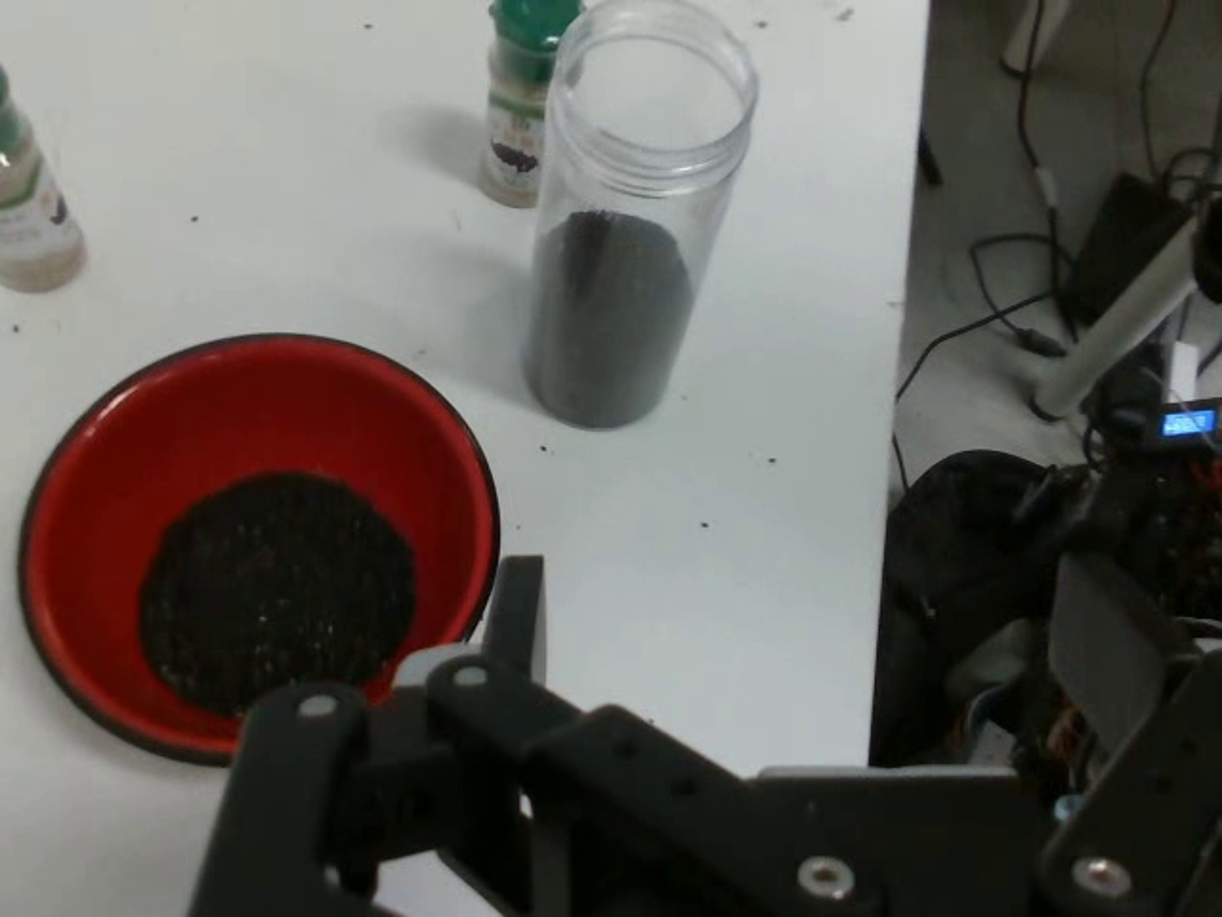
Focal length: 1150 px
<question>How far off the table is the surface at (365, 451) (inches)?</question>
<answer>About 0.9 inches.</answer>
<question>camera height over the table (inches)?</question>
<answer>About 17.1 inches.</answer>
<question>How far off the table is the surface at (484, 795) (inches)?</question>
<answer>About 11.7 inches.</answer>
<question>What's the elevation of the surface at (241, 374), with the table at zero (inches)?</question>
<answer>About 2.0 inches.</answer>
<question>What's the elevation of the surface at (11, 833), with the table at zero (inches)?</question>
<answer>About 0.0 inches.</answer>
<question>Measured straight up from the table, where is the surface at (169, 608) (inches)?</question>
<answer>About 0.7 inches.</answer>
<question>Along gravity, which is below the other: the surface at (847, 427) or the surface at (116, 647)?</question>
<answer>The surface at (847, 427).</answer>
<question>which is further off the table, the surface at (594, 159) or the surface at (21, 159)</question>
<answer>The surface at (594, 159).</answer>
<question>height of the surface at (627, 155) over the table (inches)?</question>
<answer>About 6.6 inches.</answer>
